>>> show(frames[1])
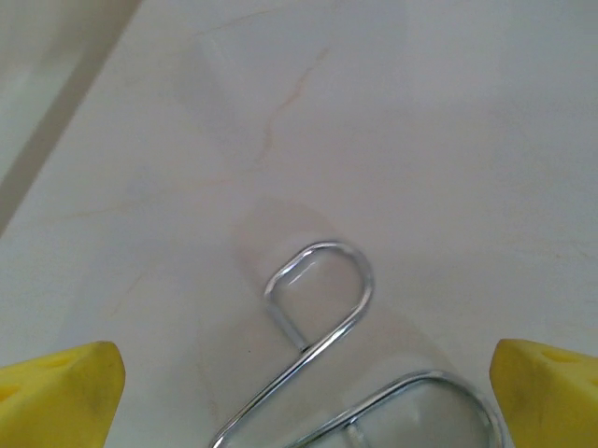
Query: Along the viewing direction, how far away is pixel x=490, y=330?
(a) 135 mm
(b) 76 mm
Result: (a) 135 mm
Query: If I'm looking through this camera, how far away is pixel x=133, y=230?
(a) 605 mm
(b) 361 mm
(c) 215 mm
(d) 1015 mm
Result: (c) 215 mm
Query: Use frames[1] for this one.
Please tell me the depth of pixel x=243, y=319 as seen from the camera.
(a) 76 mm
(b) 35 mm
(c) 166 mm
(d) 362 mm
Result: (c) 166 mm
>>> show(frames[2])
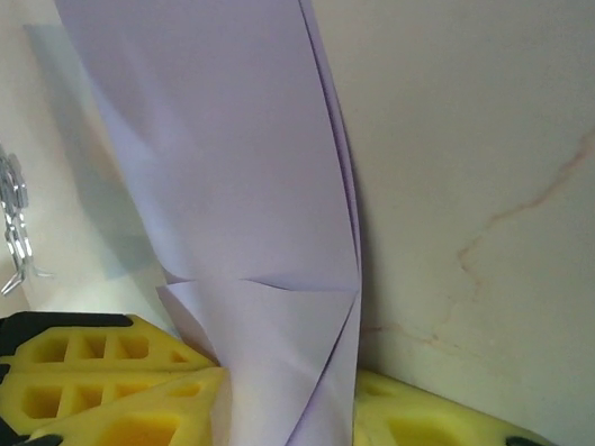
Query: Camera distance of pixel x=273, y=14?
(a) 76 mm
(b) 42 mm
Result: (a) 76 mm
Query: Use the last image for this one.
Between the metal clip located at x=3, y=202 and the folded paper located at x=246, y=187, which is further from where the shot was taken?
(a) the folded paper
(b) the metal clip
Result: (b) the metal clip
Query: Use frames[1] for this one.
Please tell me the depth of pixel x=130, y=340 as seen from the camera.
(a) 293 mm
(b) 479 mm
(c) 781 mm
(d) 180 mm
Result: (d) 180 mm
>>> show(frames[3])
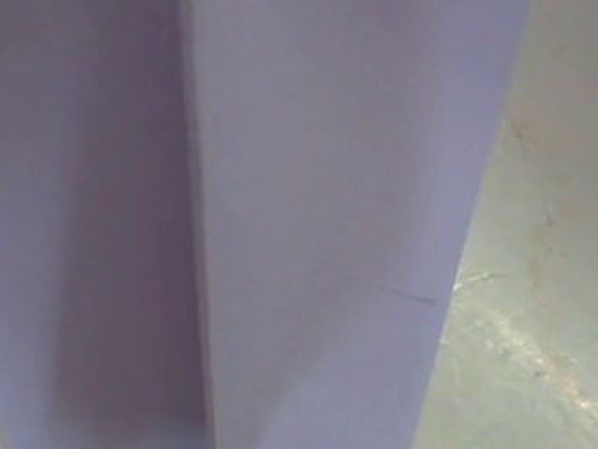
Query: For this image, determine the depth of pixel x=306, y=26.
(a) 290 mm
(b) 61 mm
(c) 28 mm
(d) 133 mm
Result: (d) 133 mm
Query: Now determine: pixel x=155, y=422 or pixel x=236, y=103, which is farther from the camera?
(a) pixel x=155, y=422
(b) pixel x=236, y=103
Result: (b) pixel x=236, y=103
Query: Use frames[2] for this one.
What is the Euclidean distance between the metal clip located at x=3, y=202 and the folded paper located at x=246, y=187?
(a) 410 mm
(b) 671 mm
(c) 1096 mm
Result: (a) 410 mm
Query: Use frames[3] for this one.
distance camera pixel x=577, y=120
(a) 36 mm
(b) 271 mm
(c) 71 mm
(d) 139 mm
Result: (d) 139 mm
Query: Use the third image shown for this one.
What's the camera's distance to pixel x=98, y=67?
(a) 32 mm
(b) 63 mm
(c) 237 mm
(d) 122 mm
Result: (d) 122 mm
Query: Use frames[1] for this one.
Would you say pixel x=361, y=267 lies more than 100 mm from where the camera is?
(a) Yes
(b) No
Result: (a) Yes
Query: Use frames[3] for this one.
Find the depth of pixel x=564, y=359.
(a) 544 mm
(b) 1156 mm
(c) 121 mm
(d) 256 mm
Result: (c) 121 mm
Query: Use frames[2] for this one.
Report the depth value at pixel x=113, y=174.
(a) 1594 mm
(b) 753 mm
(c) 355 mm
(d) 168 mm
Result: (d) 168 mm
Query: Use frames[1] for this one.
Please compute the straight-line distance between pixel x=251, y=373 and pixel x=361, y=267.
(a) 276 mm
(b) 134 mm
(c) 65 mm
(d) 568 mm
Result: (c) 65 mm
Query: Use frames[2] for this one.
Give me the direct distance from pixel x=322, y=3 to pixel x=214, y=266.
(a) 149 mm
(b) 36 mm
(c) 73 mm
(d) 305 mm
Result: (c) 73 mm
